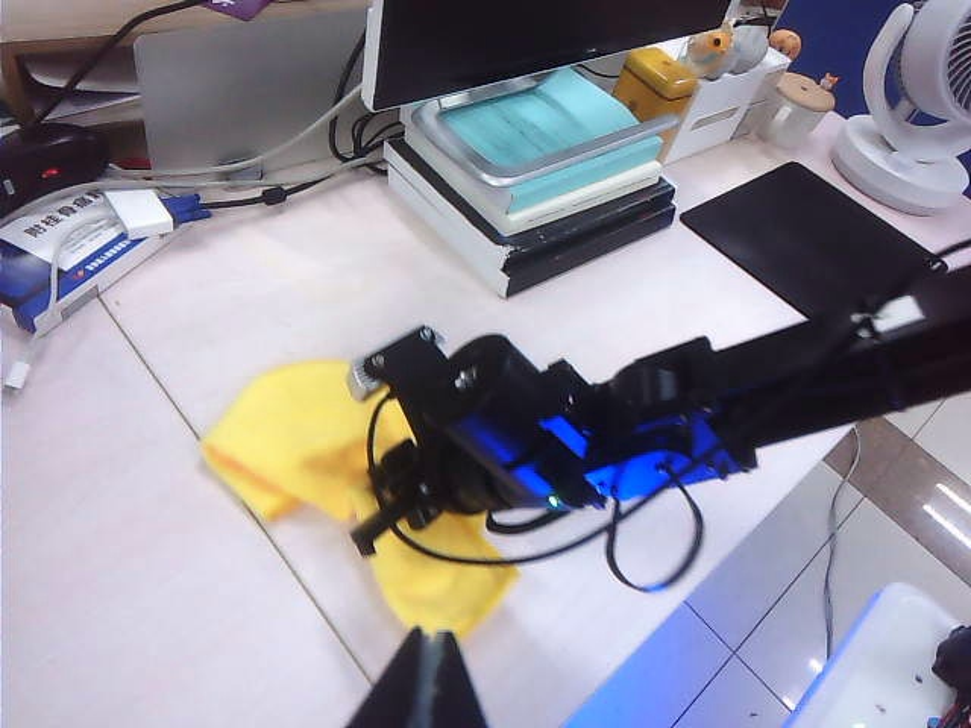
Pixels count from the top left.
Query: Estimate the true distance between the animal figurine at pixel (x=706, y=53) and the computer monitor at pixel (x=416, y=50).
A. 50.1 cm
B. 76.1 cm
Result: A. 50.1 cm
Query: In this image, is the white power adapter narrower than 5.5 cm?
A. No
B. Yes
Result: B. Yes
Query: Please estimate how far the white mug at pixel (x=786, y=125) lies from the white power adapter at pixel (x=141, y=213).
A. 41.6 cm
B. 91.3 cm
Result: B. 91.3 cm
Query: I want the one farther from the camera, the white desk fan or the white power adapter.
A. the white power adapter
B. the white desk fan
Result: B. the white desk fan
